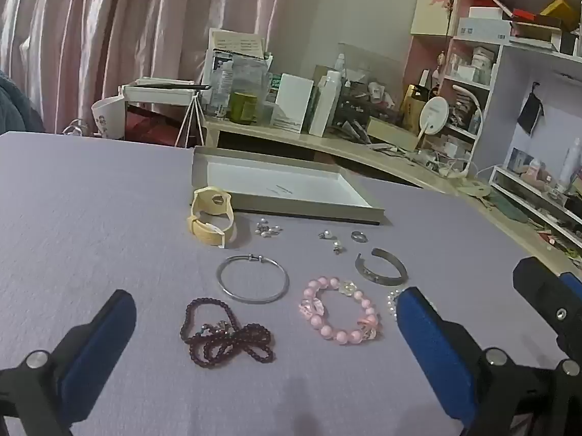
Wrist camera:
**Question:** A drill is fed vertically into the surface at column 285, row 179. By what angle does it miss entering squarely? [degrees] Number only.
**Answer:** 2

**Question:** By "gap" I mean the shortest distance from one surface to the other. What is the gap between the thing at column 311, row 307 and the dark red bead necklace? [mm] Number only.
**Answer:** 40

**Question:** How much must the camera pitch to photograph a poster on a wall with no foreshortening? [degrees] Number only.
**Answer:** 26

